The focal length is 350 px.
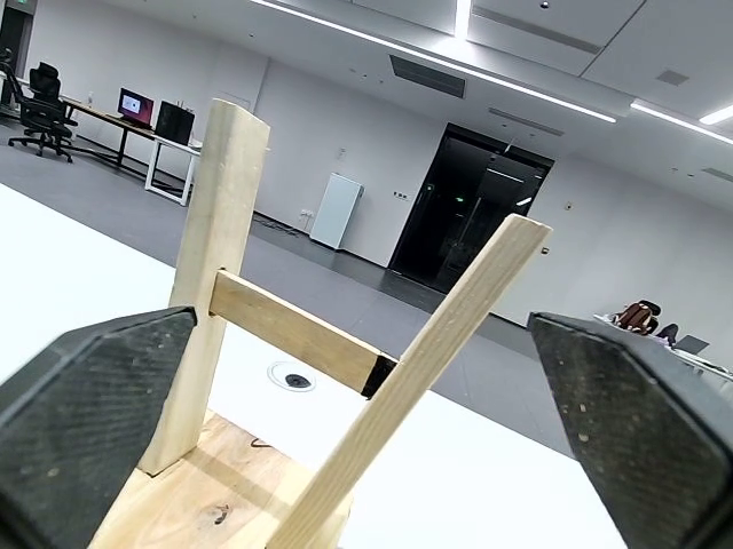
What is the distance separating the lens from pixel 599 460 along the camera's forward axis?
0.225ft

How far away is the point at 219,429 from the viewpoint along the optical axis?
0.260 metres

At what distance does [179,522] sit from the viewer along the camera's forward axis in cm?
18.9

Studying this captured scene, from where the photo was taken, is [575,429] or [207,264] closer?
[575,429]

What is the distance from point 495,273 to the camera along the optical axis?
0.163 meters

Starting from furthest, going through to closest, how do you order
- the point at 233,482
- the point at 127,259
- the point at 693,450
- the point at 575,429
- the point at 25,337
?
the point at 127,259, the point at 25,337, the point at 233,482, the point at 575,429, the point at 693,450

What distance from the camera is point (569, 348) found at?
0.078 meters

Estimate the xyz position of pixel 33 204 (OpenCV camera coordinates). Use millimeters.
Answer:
(-607, -168, 631)

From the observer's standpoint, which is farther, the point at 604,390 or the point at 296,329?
the point at 296,329

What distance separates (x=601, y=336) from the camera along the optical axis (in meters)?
0.068

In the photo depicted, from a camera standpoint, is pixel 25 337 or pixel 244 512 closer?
pixel 244 512

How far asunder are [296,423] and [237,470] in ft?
0.375

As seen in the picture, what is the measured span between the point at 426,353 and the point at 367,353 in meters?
0.036

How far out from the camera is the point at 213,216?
197mm

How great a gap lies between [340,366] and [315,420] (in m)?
0.197

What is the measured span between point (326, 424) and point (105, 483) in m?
0.317

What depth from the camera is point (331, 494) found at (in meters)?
0.176

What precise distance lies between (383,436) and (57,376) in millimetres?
142

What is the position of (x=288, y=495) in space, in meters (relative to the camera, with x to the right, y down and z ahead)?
(-0.051, 0.133, 0.232)

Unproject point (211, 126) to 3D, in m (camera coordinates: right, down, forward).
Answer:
(-0.085, -0.094, 0.193)

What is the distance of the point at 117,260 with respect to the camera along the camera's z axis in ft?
1.811

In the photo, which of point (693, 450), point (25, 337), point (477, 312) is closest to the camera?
point (693, 450)

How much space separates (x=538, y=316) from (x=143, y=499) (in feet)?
0.738
